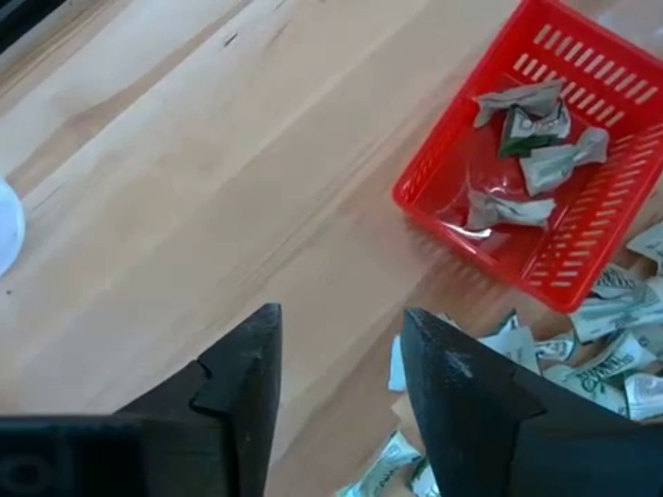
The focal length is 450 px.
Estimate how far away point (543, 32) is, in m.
0.27
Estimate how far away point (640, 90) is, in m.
0.26
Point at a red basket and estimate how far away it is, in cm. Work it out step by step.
Location: (630, 95)
Edge pixels: (476, 262), (620, 39)
Size in pixels = √((620 - 476)² + (262 - 39)²) = 265 px
Physical size ≈ 15.4 cm
Distance from the camera = focal length × physical size / size in pixels = 450 × 15.4 / 265 = 26.2 cm
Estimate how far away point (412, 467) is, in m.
0.27
